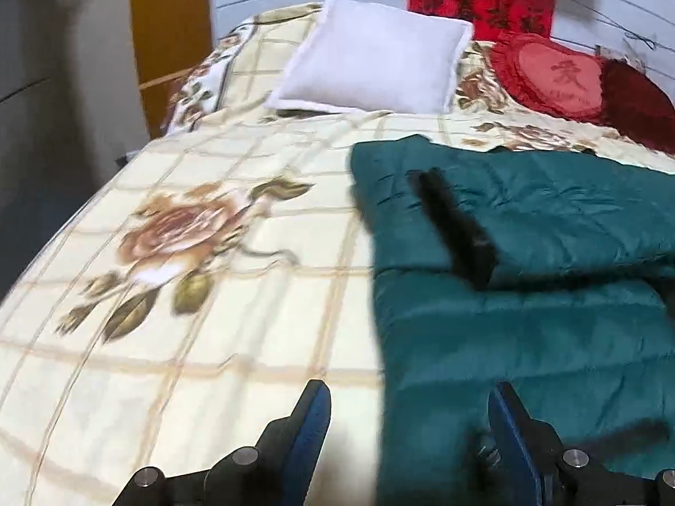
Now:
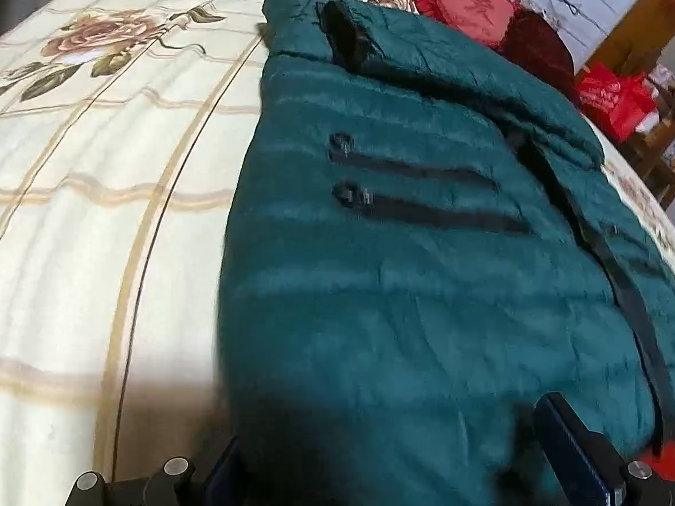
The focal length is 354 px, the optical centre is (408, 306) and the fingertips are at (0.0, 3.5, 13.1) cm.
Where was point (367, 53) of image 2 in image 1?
[492, 264]
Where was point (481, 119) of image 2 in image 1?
[638, 295]
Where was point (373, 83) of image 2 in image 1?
[508, 298]
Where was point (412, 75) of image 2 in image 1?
[555, 278]
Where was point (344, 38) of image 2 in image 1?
[457, 237]
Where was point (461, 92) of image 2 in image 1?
[612, 272]
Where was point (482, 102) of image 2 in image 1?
[635, 268]
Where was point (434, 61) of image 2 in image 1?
[576, 248]
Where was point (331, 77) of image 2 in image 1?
[455, 308]
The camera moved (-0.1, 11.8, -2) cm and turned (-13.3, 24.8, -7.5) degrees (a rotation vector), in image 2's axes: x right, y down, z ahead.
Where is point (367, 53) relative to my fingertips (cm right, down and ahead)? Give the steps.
Match in image 1: (492, 264)
Lens distortion: too large to triangulate
Depth by eye ≈ 21.0 cm
Right of the camera ≈ -3.0 cm
Down from the camera ≈ -18.6 cm
From the fingertips = (right, down, depth) - fingertips = (-3.0, -18.6, 21.0) - (0.0, 3.5, 13.1) = (-3.0, -22.1, 7.9) cm
Would closing now pinch that exact spot? no
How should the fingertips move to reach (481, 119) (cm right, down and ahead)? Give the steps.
Match in image 1: (638, 295)
Lens distortion: too large to triangulate
Depth by eye ≈ 28.3 cm
Right of the camera ≈ 6.6 cm
Down from the camera ≈ -16.8 cm
From the fingertips = (right, down, depth) - fingertips = (6.6, -16.8, 28.3) - (0.0, 3.5, 13.1) = (6.6, -20.3, 15.2) cm
Would closing now pinch that exact spot? no
